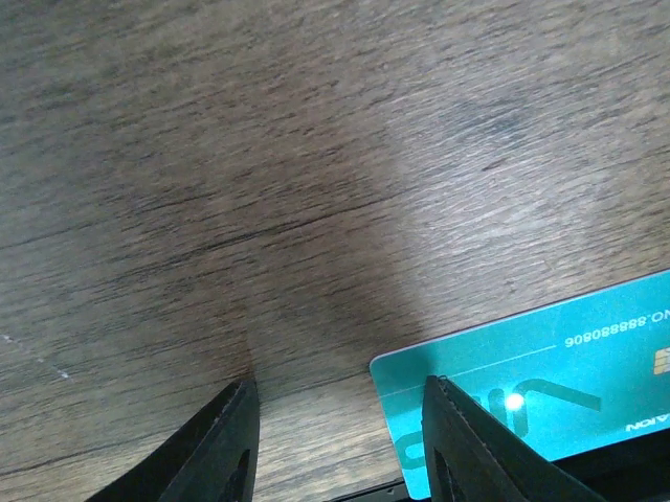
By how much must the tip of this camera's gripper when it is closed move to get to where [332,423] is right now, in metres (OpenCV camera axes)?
(-0.002, 0.007, 0.007)

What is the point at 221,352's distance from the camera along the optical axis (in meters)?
0.089

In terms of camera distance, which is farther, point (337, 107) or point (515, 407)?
point (515, 407)

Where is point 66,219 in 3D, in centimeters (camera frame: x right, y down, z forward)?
(-4.9, -0.6, 7.3)

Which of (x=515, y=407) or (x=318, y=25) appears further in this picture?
(x=515, y=407)

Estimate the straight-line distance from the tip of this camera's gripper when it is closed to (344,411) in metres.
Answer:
0.007

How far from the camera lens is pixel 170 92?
6.6cm

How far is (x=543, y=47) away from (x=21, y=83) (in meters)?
0.085

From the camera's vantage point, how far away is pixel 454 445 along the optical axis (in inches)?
2.92

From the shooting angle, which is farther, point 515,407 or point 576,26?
point 515,407

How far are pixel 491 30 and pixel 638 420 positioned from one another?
4.40 inches

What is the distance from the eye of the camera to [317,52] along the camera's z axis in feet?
0.217

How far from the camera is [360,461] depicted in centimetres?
10.9

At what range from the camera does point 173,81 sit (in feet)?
0.216

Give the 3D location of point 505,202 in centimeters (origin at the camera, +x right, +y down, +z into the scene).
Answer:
(3.3, -1.0, 8.1)

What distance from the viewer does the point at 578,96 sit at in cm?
7.4

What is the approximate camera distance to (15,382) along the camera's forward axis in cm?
8.7

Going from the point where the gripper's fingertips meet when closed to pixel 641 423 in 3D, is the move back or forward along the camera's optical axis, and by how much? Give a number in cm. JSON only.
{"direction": "forward", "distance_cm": 1.9}

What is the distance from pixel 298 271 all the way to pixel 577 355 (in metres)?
0.072

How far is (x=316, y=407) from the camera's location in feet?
0.324

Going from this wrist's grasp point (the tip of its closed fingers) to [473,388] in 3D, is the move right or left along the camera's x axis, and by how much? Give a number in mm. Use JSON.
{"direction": "right", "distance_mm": 33}

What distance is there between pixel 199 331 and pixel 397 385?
0.048 metres

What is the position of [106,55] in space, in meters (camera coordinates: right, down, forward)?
(-0.036, -0.031, 0.063)

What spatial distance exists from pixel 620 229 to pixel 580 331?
0.026 meters
